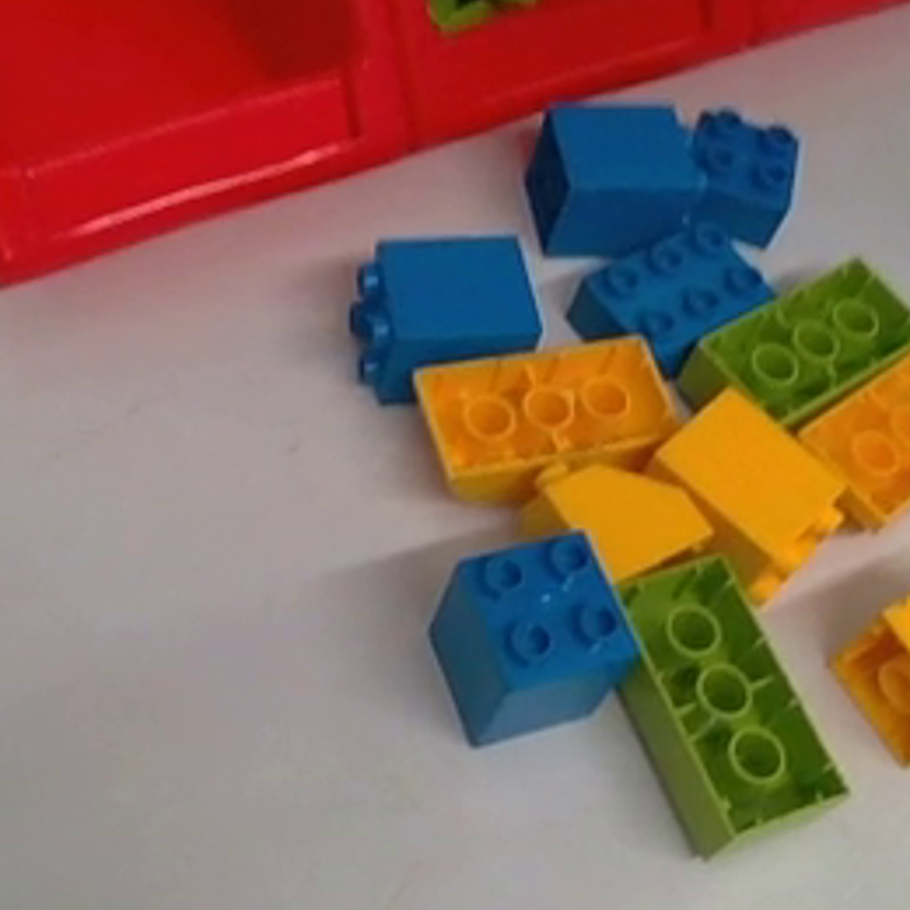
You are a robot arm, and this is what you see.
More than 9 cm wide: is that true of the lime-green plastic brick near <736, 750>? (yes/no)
no
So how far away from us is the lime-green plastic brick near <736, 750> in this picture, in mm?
About 314 mm from the camera.
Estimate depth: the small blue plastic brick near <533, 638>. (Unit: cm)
29.5 cm from the camera.
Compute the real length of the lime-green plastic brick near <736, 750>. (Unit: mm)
Roughly 61 mm at its longest.
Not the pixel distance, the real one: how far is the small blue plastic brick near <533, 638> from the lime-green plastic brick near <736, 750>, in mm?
About 59 mm, straight-line.
